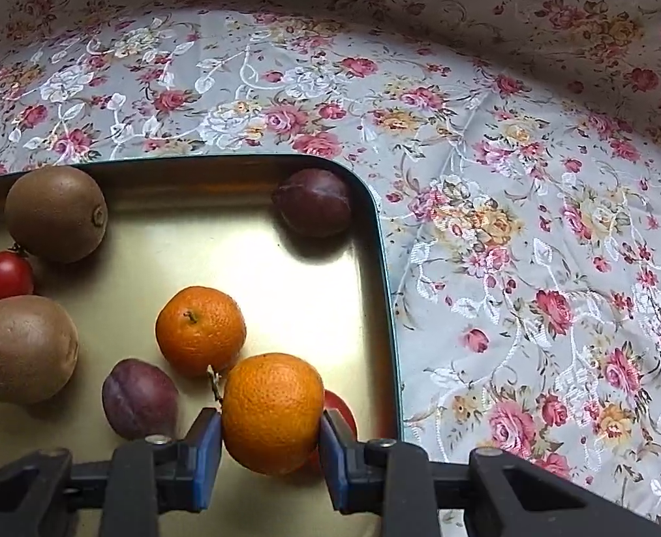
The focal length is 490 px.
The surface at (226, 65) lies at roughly 33.3 cm from the camera.
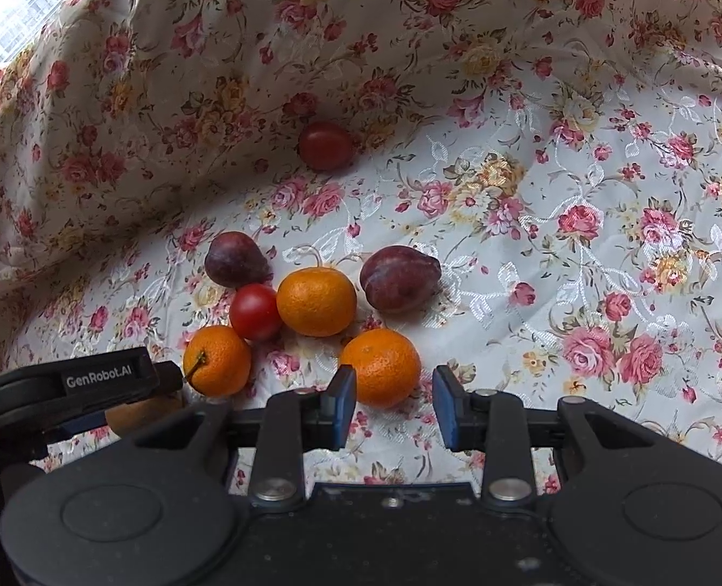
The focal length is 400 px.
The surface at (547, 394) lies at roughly 18.9 cm from the camera.
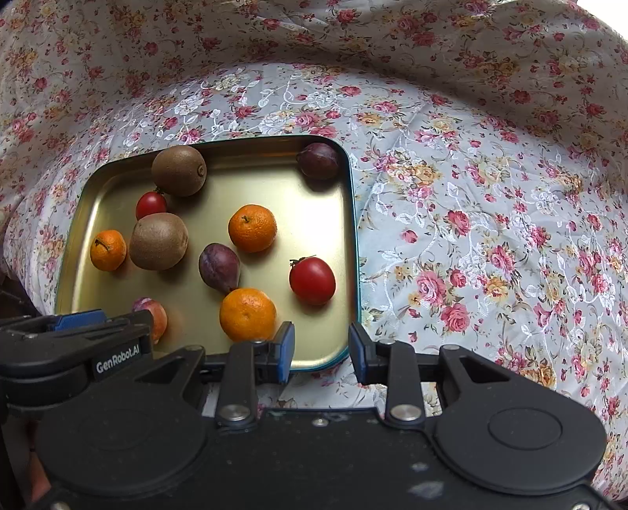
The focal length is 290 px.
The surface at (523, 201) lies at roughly 27.3 cm from the camera.
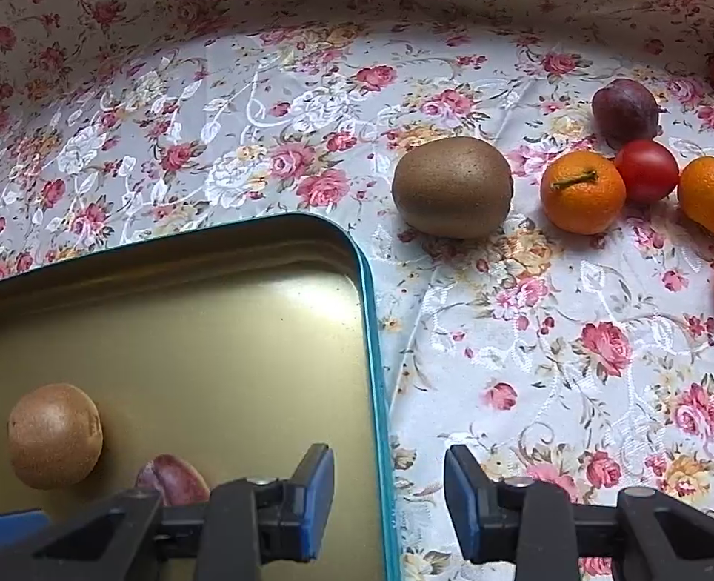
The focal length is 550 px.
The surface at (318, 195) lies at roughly 30.9 cm from the camera.
